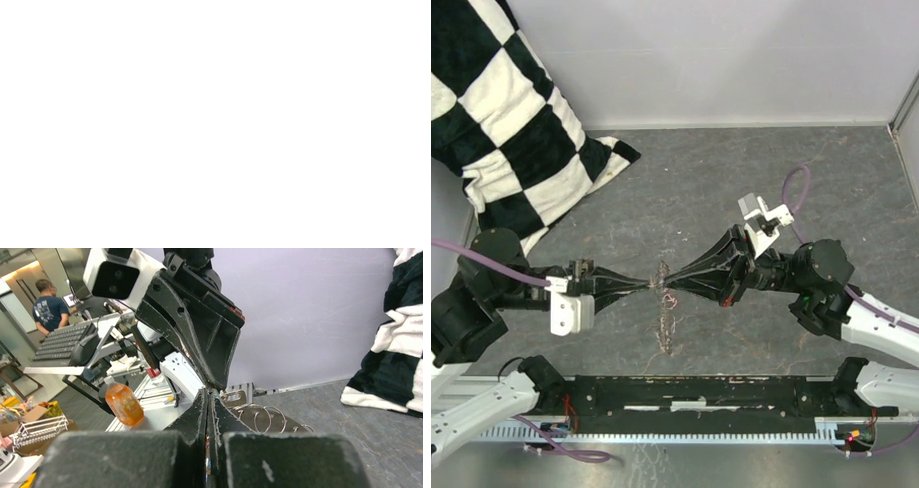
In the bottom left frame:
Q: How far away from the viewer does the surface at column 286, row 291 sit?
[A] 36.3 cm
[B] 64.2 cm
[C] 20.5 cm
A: B
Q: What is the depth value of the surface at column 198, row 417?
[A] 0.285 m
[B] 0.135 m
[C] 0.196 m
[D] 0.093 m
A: D
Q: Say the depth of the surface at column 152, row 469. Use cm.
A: 3.0 cm
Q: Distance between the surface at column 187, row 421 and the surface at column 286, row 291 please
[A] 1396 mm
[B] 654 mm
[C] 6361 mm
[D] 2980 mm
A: B
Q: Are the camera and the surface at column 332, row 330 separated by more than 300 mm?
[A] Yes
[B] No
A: A
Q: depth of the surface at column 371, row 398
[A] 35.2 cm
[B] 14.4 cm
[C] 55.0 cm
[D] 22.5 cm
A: C
